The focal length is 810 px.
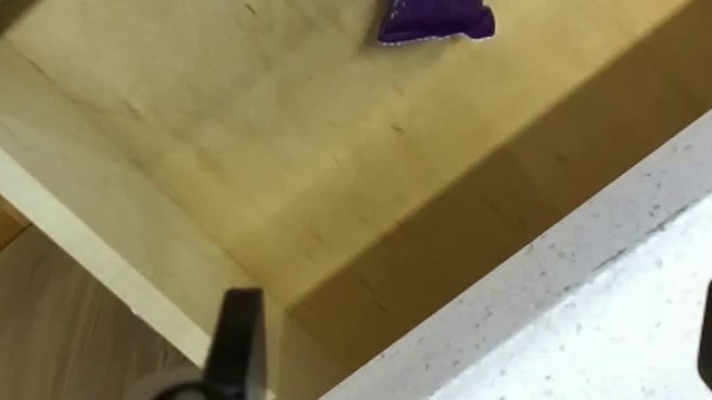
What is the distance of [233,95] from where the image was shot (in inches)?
14.49

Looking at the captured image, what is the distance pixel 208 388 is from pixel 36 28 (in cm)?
27.5

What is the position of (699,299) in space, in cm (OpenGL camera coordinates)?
(10.9, -3.2, -26.2)

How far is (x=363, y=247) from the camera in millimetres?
410

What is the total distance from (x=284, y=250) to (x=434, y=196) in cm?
7.9

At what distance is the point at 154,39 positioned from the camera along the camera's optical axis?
0.352 m

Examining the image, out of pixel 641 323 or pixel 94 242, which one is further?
pixel 94 242

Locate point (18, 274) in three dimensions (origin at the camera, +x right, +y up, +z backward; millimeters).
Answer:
(-371, -82, -882)

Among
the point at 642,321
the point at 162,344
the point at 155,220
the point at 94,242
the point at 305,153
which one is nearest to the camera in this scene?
the point at 642,321

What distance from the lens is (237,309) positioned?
146mm

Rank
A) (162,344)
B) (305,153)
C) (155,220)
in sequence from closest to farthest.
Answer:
(155,220) < (305,153) < (162,344)

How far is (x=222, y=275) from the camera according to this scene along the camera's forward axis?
1.220 feet

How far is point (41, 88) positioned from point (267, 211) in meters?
0.116

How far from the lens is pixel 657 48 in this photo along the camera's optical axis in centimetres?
39.2

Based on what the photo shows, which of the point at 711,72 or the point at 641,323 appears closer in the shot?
the point at 641,323

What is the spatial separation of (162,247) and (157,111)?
2.68 inches

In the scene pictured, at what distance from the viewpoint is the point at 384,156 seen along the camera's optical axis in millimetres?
392

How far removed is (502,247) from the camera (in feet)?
1.386

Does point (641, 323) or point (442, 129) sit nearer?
point (641, 323)

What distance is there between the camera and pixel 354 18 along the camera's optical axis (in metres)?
0.363

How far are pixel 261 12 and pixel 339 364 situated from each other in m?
0.190

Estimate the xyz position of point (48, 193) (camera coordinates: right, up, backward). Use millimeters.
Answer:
(-107, 2, -279)

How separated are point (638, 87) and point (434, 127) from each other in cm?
10.1
